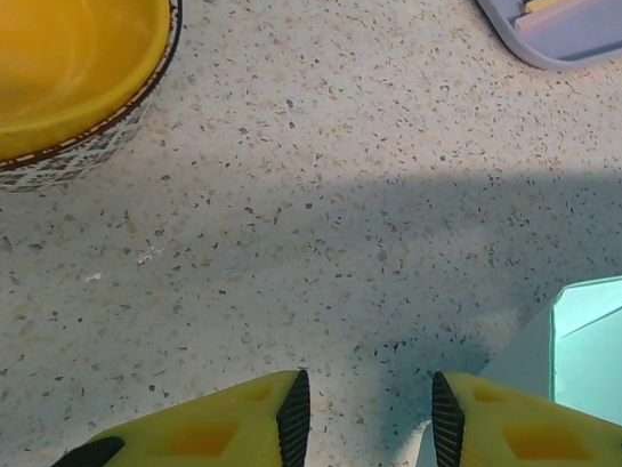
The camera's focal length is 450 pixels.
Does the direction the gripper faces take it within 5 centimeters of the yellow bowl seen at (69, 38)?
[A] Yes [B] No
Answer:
[B]
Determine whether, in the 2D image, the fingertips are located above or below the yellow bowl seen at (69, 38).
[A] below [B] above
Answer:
[A]
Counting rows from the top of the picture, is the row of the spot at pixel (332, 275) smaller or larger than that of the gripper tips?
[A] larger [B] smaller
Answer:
[B]
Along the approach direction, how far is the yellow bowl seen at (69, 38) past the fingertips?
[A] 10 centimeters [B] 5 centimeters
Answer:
[A]
